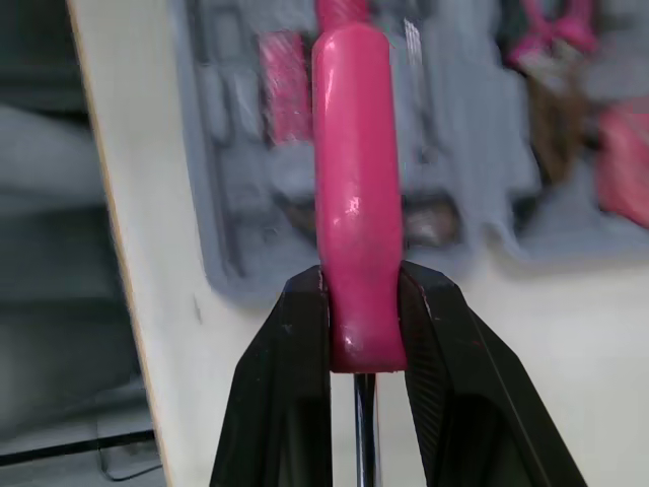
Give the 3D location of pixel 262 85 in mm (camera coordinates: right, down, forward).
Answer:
(-26, -67, 163)

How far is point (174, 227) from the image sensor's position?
0.594 ft

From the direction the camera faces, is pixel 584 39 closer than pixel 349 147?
No

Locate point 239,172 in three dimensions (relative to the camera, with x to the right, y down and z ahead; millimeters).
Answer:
(-36, -31, 168)

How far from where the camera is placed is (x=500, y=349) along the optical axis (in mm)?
64

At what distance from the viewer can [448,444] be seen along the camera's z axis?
0.062 metres

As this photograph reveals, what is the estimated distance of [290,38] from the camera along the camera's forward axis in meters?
0.163

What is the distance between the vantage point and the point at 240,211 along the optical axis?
0.171 metres

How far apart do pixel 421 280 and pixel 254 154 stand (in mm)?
109

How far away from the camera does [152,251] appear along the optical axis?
0.182 metres

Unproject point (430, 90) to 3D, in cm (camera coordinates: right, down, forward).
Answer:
(4.4, -6.5, 16.5)

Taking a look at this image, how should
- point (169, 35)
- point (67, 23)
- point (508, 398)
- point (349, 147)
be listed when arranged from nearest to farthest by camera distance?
point (508, 398) → point (349, 147) → point (169, 35) → point (67, 23)

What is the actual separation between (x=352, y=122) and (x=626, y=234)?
150mm

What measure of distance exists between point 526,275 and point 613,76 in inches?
3.71

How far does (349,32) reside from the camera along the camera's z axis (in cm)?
9.3

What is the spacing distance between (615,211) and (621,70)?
6.1 cm

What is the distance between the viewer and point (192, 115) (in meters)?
0.164

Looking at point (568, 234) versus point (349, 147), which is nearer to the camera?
point (349, 147)

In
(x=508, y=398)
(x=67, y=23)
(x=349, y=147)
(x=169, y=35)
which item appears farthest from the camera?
(x=67, y=23)

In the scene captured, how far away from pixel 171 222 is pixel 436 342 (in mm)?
149

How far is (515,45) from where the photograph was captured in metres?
0.164

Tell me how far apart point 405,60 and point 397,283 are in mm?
117
